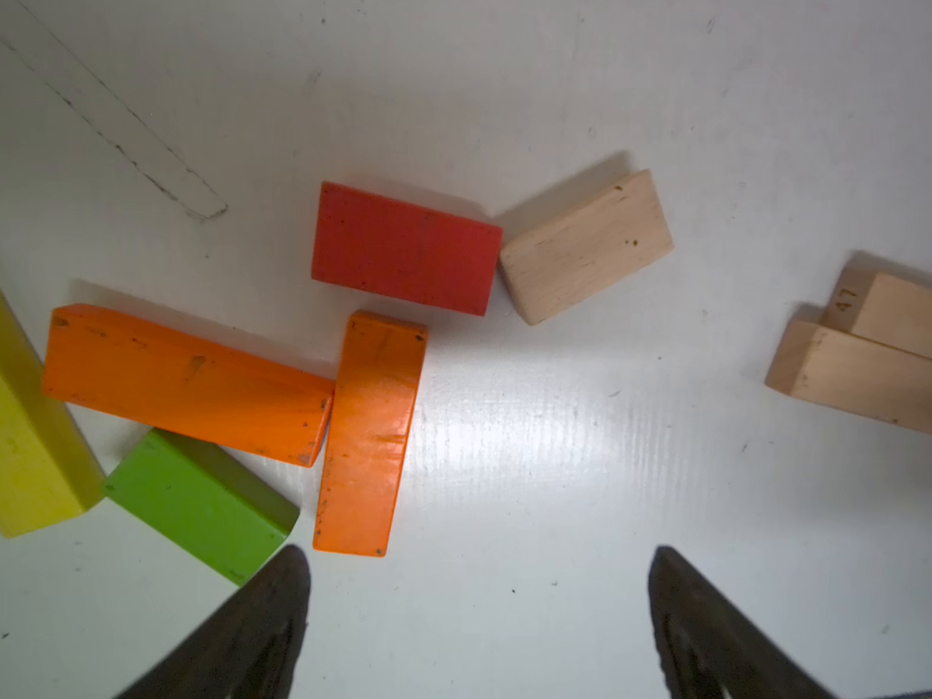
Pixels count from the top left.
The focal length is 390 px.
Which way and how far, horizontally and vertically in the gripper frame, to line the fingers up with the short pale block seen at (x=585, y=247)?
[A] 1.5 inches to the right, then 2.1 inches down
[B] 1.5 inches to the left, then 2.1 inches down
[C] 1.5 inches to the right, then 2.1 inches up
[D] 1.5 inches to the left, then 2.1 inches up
C
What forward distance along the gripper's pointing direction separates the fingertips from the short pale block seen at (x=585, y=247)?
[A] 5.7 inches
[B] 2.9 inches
B
